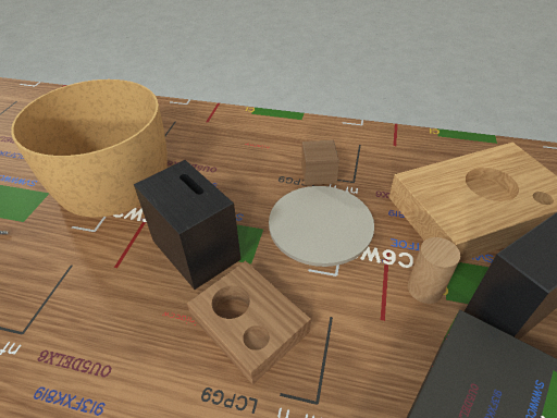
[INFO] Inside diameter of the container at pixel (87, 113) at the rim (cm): 11.1
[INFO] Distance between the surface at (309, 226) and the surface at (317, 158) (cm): 6.3
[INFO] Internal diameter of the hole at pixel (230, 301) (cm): 2.5
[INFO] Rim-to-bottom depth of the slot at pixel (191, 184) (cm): 1.2
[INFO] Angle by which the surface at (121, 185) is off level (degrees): 85
